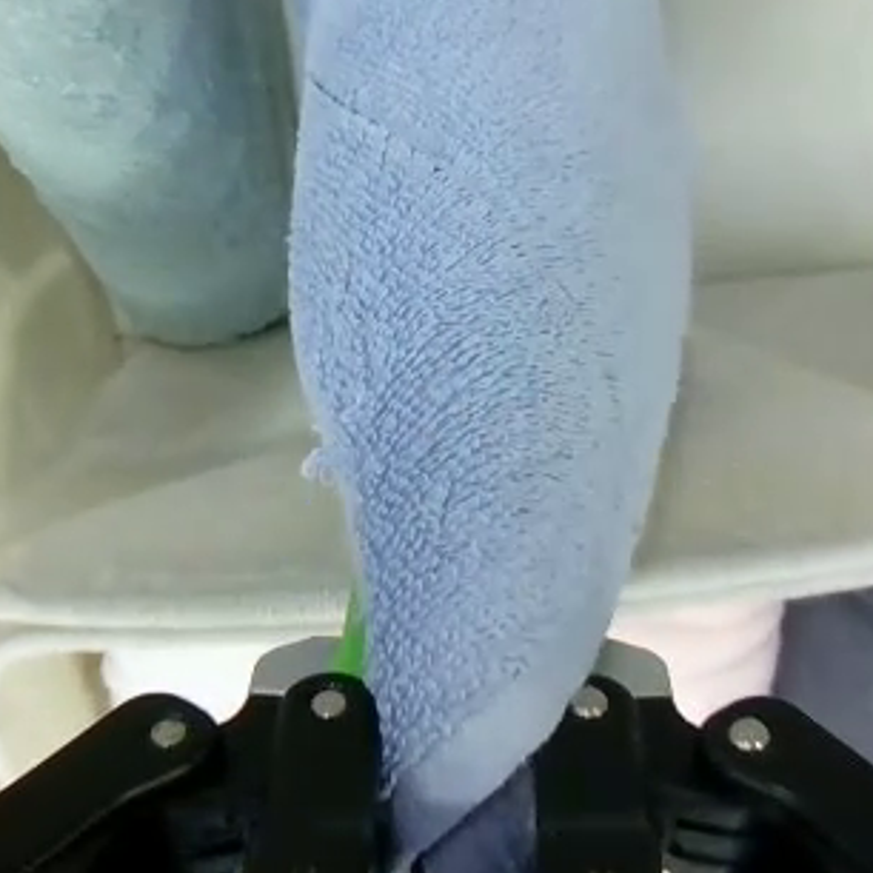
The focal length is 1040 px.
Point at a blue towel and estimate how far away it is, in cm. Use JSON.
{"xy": [489, 252], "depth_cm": 12.9}
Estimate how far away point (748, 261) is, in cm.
31.2
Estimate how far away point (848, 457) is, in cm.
21.6
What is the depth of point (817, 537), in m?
0.196
